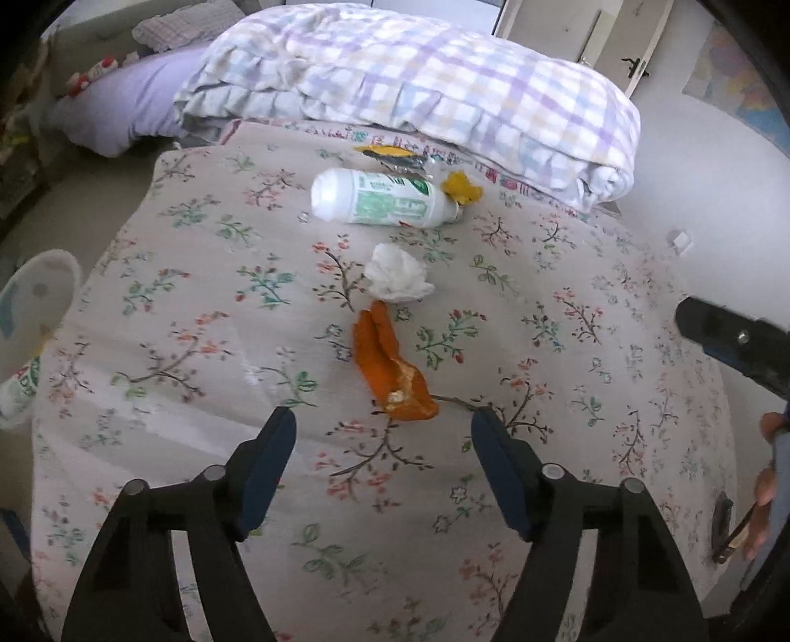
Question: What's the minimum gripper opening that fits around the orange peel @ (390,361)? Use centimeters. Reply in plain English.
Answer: The real width of the orange peel @ (390,361) is roughly 2.3 centimeters.

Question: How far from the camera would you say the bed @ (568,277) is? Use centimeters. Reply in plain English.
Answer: In this image, the depth of the bed @ (568,277) is roughly 25.2 centimeters.

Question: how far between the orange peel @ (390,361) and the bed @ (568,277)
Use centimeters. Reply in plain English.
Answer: The estimated distance from the bed @ (568,277) to the orange peel @ (390,361) is 21.2 centimeters.

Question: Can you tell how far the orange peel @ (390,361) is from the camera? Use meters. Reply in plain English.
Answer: The camera sees the orange peel @ (390,361) at a depth of 0.153 meters.

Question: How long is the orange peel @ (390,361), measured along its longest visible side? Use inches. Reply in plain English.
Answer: The estimated length of the orange peel @ (390,361) is 2.5 inches.

